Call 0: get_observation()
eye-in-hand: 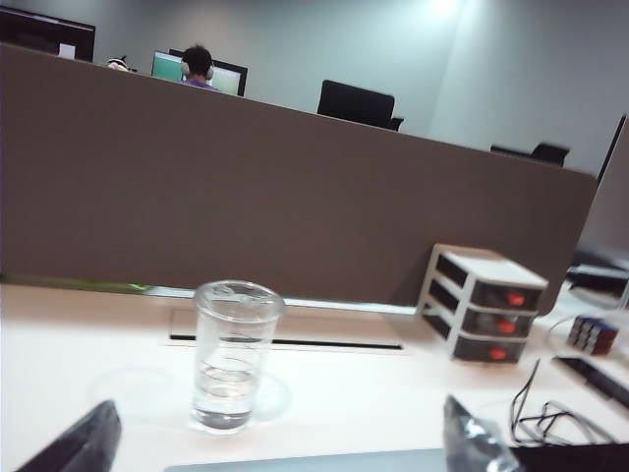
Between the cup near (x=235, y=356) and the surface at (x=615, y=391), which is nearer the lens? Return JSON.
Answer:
{"result": "cup near (x=235, y=356)"}
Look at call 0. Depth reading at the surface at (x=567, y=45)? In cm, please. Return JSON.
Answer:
{"result_cm": 326.6}
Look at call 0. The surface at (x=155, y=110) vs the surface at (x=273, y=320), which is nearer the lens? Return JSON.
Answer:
{"result": "surface at (x=273, y=320)"}
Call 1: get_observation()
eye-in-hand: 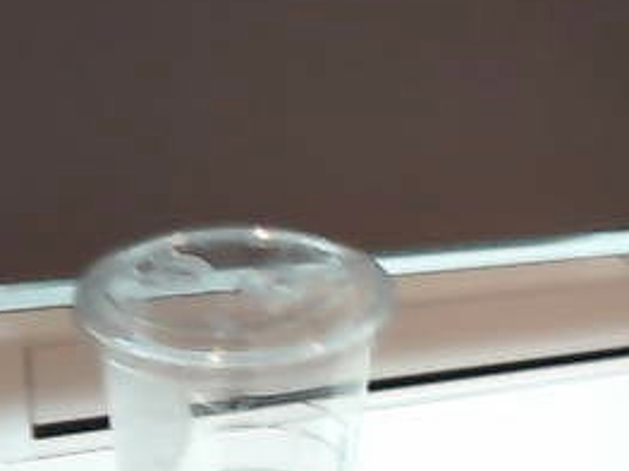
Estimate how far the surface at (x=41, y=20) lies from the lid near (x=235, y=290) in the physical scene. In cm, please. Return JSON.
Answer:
{"result_cm": 28.5}
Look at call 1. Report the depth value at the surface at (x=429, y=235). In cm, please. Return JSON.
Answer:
{"result_cm": 67.9}
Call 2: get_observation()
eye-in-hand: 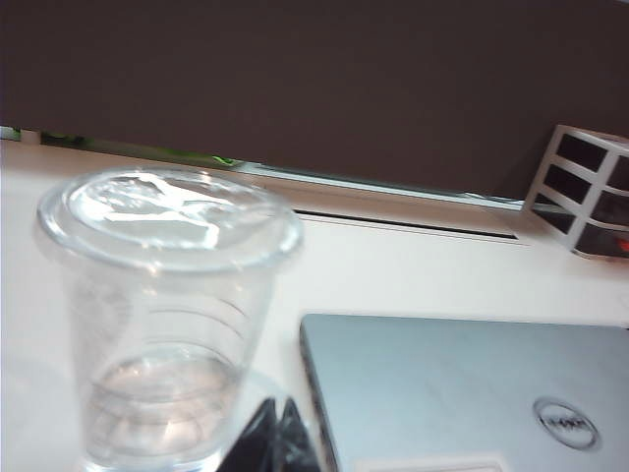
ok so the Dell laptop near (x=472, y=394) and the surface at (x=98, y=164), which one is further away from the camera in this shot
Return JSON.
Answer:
{"result": "surface at (x=98, y=164)"}
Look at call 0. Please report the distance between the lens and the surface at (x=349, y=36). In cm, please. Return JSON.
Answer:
{"result_cm": 371.3}
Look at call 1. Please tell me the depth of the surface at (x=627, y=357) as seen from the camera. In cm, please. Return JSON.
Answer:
{"result_cm": 59.6}
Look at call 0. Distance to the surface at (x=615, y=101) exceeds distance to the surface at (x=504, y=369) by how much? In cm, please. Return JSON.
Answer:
{"result_cm": 229.5}
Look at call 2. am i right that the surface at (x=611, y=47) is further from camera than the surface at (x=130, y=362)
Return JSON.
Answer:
{"result": true}
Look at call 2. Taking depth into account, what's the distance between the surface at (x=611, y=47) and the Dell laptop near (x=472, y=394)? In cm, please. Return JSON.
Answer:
{"result_cm": 62.6}
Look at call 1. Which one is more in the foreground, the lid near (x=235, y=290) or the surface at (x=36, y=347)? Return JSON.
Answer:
{"result": "lid near (x=235, y=290)"}
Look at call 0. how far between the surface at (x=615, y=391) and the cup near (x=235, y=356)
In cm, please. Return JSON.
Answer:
{"result_cm": 64.7}
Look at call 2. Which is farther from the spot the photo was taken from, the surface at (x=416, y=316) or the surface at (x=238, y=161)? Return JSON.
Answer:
{"result": "surface at (x=238, y=161)"}
